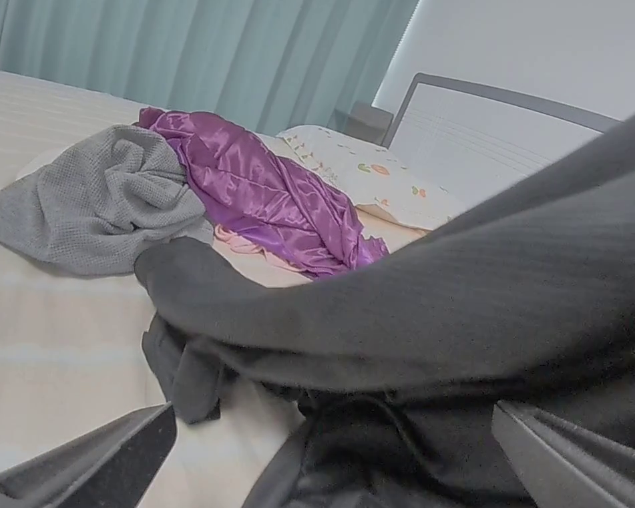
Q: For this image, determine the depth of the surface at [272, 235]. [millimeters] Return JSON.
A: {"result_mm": 437}
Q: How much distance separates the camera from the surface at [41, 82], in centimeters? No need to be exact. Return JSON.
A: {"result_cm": 87}
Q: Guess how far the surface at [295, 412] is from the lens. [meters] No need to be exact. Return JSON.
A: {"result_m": 0.24}
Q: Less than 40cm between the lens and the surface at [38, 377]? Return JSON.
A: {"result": true}
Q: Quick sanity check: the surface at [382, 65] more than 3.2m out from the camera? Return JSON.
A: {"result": false}
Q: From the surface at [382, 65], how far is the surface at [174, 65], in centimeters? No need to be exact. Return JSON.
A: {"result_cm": 97}
